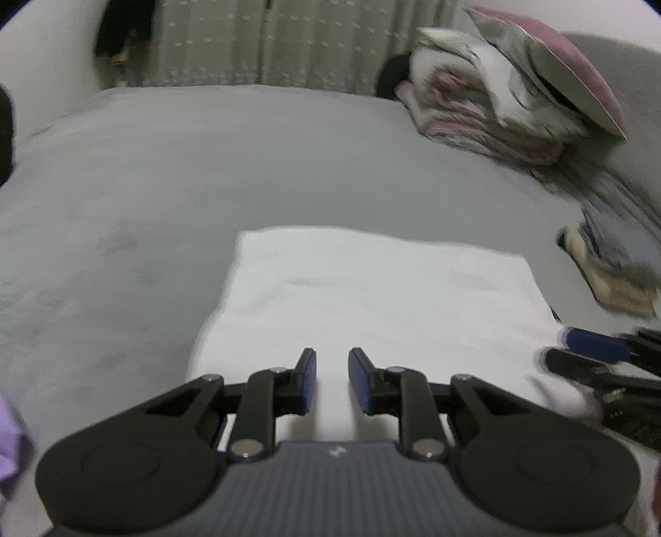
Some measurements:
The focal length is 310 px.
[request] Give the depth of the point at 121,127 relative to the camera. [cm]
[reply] Depth: 57.8 cm.
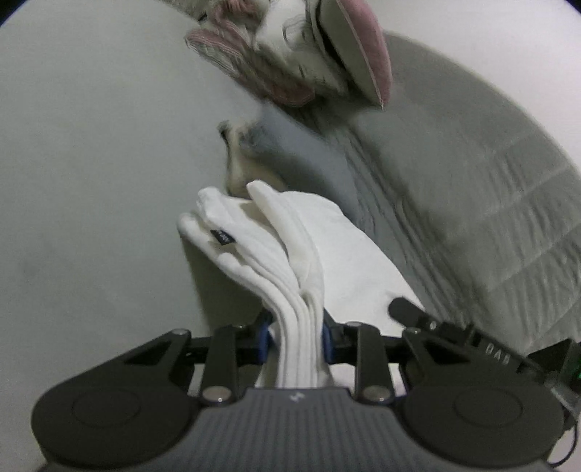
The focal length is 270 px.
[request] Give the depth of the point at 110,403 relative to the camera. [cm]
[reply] Depth: 4.7 cm.
